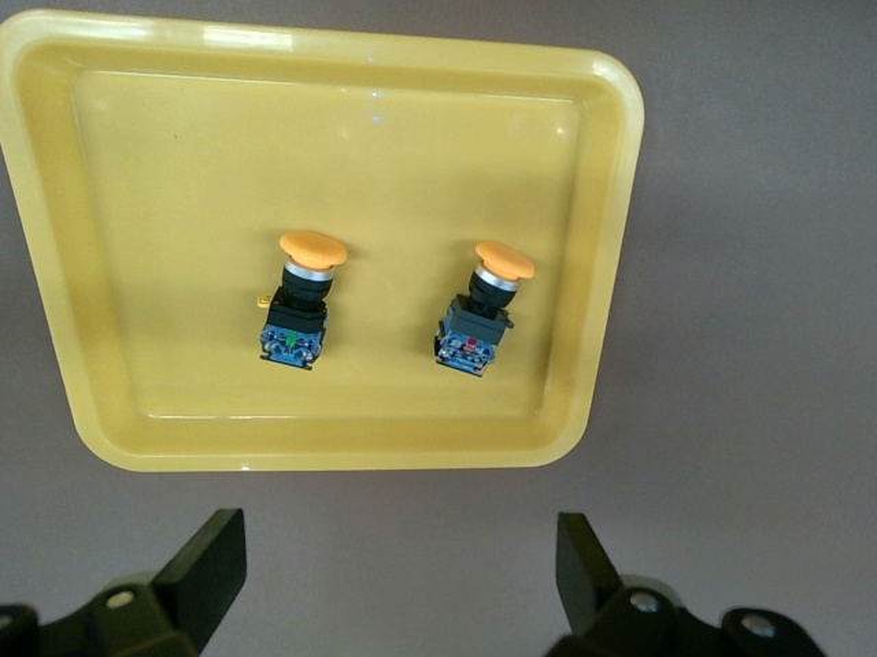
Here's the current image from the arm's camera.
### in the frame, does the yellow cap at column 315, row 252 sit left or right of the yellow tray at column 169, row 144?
right

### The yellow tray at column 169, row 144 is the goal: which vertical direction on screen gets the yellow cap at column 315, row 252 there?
up

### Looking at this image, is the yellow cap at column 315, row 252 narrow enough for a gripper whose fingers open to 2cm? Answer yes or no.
no

